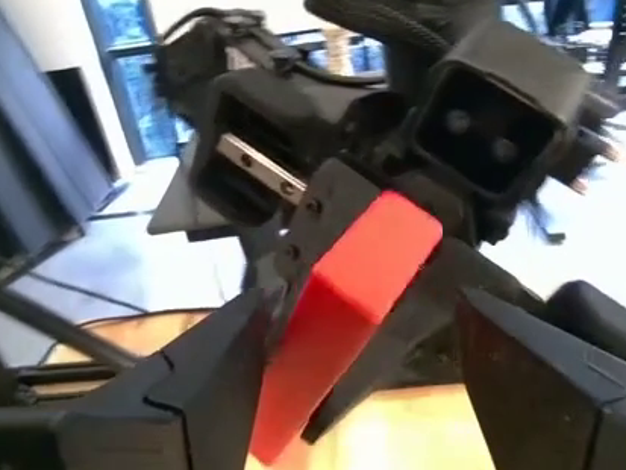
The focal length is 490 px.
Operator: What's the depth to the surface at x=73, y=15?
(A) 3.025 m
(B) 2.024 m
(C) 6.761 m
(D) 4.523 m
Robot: A
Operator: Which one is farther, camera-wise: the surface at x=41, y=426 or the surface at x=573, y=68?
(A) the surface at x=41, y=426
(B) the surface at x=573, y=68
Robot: B
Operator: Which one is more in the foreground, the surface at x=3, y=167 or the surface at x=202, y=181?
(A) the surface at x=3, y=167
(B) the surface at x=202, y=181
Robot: B
